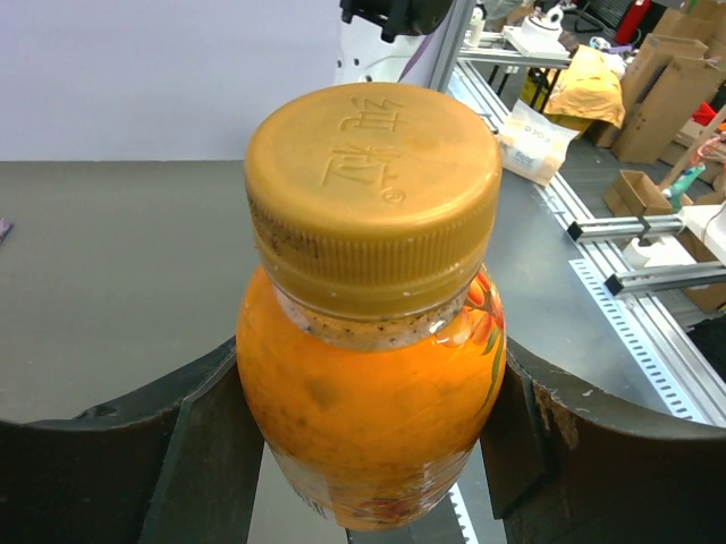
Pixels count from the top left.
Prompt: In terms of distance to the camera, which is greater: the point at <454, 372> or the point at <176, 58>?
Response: point at <176, 58>

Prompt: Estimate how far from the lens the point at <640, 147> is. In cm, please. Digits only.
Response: 271.7

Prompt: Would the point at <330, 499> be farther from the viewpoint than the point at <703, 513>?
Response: yes

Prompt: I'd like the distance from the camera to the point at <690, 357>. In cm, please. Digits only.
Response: 67.0

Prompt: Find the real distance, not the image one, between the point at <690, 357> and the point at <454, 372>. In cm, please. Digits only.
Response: 76.5

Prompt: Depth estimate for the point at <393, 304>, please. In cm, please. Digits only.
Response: 6.5

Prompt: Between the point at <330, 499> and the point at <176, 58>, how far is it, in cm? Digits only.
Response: 71.3

